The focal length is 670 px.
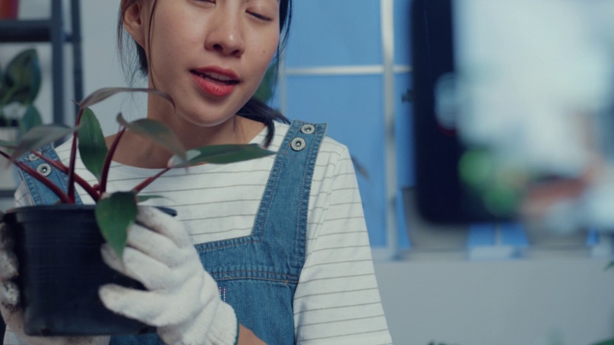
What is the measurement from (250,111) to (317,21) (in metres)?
1.42

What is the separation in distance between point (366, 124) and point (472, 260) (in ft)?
1.97

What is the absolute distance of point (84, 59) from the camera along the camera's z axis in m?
2.11

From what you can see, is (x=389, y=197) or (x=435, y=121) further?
(x=389, y=197)

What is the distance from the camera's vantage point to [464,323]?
2.21m

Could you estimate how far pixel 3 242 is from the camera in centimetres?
52

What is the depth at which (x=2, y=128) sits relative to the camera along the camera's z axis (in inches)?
72.6

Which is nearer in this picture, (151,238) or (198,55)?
(151,238)

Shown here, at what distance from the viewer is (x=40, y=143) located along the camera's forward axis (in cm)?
43

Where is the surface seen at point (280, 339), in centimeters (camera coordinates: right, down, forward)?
(-4, 22, 87)

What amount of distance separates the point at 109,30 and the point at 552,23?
204 centimetres

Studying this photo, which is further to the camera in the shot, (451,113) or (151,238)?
(151,238)

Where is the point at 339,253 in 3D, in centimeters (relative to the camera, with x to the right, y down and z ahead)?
(4, 11, 89)

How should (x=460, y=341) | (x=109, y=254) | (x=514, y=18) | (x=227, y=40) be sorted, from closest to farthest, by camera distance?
(x=514, y=18) < (x=109, y=254) < (x=227, y=40) < (x=460, y=341)

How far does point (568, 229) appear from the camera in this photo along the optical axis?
0.23 metres

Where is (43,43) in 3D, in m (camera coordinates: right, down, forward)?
(-0.80, -0.39, 2.05)

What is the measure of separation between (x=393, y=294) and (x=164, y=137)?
73.1 inches

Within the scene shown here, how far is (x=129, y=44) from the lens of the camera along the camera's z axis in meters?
1.15

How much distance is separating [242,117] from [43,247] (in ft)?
1.90

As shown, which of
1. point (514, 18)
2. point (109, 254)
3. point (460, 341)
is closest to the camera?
point (514, 18)

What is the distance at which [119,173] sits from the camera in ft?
3.14

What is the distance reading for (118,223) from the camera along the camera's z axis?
17.0 inches

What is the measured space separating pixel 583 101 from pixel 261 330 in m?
0.68
